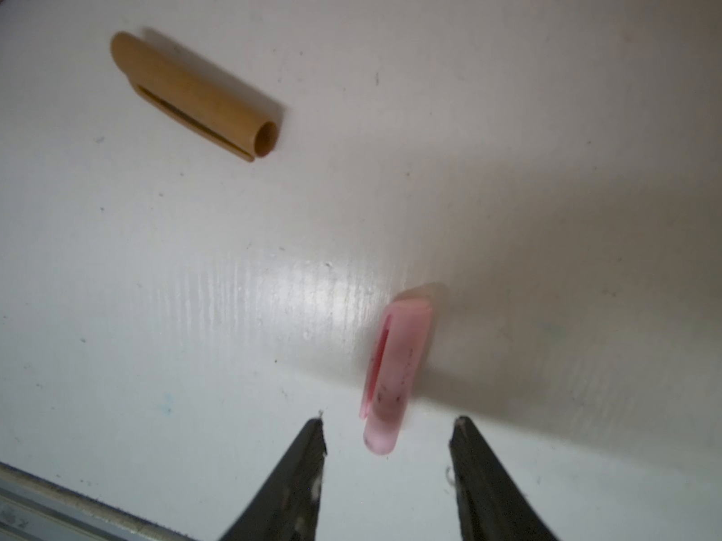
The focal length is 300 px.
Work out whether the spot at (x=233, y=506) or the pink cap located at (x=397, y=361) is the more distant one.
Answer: spot at (x=233, y=506)
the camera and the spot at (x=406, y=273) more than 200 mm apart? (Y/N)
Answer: N
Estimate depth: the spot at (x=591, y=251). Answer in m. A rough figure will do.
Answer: 0.09
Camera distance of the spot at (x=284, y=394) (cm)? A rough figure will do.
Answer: 13
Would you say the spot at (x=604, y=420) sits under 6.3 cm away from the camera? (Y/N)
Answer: N
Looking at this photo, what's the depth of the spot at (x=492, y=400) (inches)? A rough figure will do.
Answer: 4
